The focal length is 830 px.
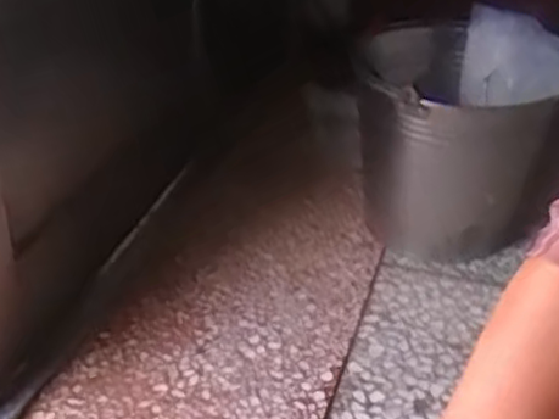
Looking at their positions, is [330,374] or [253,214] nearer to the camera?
[330,374]

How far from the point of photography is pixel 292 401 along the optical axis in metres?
1.025

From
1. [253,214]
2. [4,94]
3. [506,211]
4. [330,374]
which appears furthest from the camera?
[253,214]

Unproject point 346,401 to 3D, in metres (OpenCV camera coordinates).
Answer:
(0.083, 0.239, 1.035)

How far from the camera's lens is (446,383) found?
3.538ft

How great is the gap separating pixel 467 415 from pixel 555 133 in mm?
899

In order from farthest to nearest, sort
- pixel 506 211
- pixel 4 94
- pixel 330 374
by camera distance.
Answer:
1. pixel 4 94
2. pixel 506 211
3. pixel 330 374

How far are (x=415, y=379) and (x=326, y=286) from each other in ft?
0.699

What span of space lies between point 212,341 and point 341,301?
20.5cm

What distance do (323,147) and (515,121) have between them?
44.3cm

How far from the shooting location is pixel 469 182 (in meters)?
1.172

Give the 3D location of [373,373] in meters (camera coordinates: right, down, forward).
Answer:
(0.123, 0.214, 1.088)

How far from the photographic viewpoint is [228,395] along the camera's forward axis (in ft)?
3.390

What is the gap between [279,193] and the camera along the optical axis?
150.0 centimetres

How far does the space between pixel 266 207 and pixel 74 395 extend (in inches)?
22.61

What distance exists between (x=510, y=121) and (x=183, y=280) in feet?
1.681

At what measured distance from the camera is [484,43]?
1314 millimetres

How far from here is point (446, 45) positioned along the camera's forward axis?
1.362m

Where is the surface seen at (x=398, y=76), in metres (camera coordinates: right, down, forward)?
(0.191, -0.213, 1.330)

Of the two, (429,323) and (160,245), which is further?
(160,245)

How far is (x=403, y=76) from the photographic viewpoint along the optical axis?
1332 millimetres

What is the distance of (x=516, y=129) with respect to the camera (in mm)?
1140
